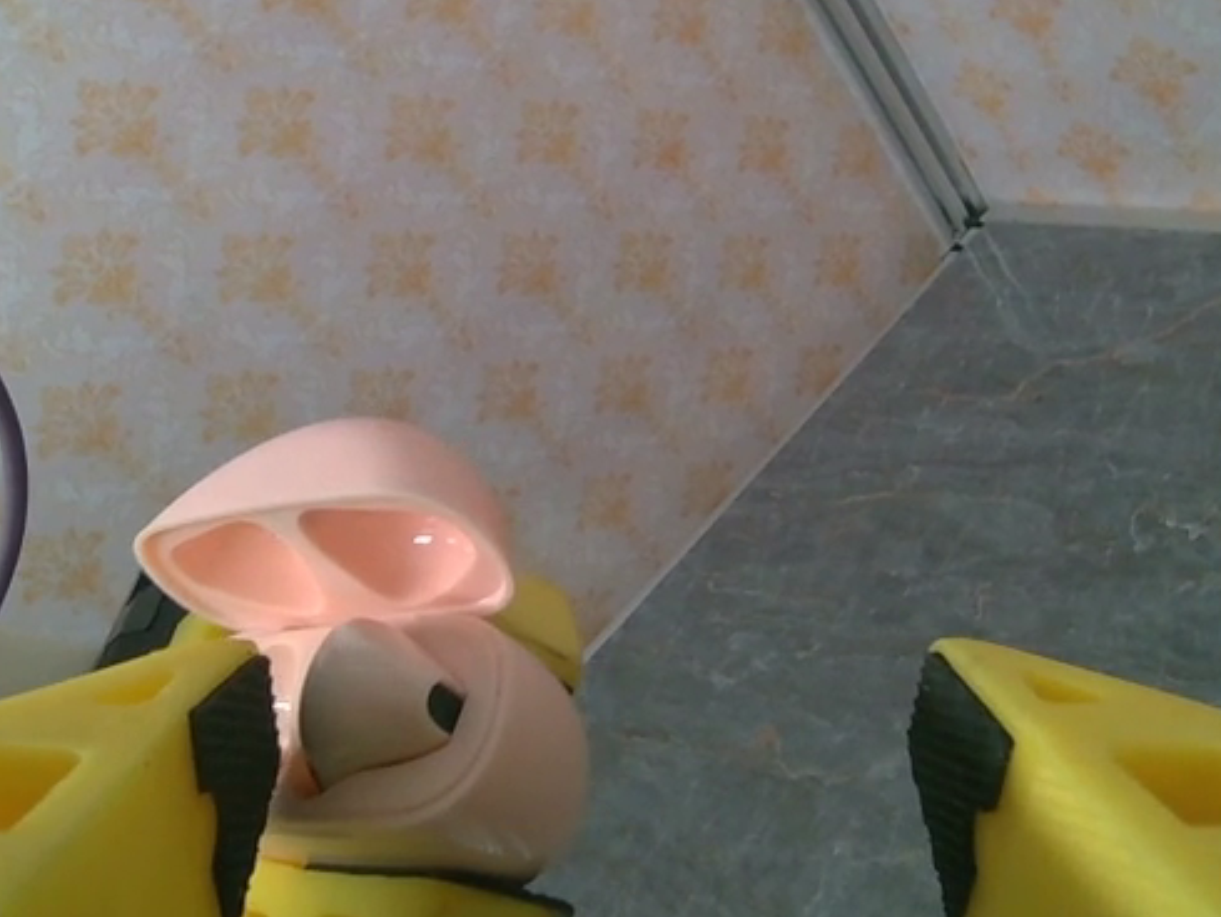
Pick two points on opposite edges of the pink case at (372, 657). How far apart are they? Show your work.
Physical span ≈ 4.6 cm
Edge pixels: (278, 437), (463, 870)
Span in pixels = √((463 − 278)² + (870 − 437)²) = 471 px
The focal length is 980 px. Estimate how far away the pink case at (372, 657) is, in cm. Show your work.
Distance from the camera = focal length × physical span / span in pixels = 980 × 4.6 / 471 = 9.6 cm
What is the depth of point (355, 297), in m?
0.66
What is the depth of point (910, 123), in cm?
81.7
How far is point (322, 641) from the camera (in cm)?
9.6
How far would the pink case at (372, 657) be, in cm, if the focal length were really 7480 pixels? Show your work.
Distance from the camera = focal length × physical span / span in pixels = 7480 × 4.6 / 471 = 73.1 cm
